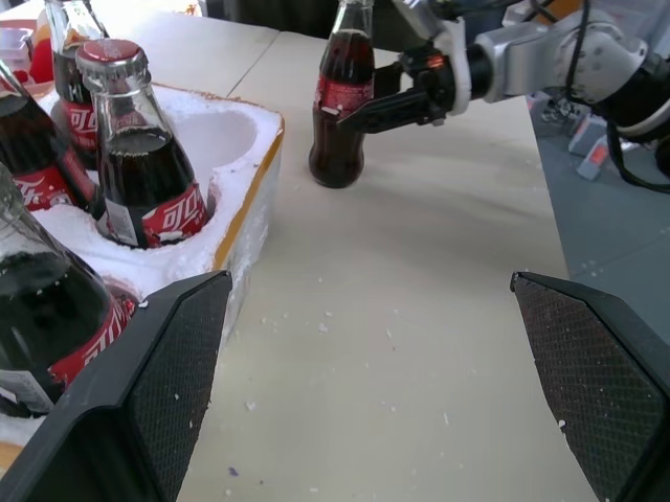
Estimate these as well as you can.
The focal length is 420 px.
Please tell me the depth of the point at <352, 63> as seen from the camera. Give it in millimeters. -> Its depth is about 331 mm.
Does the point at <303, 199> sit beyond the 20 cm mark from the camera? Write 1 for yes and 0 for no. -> 1
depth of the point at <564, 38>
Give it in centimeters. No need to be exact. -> Estimated at 33 cm.
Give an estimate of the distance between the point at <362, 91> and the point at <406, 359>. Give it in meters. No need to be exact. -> roughly 0.22 m
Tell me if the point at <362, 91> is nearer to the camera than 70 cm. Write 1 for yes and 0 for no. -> 1
